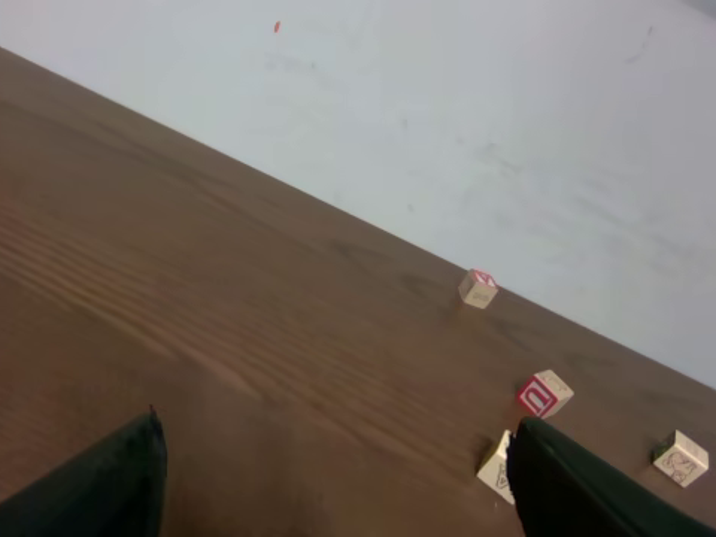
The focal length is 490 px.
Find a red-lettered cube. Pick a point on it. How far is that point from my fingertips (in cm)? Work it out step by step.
Where the fingertips would meet: at (334, 441), depth ≈ 9.5 cm
Red-lettered cube: at (546, 393), depth ≈ 41.3 cm
Forward = object depth - fingertip depth = 41.3 - 9.5 = 31.8 cm
Right of the fingertips ≈ 17.9 cm
Down from the fingertips ≈ 7.2 cm
Straight-line distance = √(forward² + right² + down²) = √(31.8² + 17.9² + 7.2²) = 37.2 cm
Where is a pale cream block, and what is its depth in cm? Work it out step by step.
Position in the image: (682, 460)
Edges: (668, 476), (694, 443)
Apparent span = √((694 - 668)² + (476 - 443)²) = 42 px
Real span ≈ 3.7 cm
Depth = focal length · real span / apparent span = 490 · 3.7 / 42 = 43.2 cm
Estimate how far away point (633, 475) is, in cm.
40.8
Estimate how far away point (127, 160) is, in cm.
49.0
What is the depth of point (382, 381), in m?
0.38
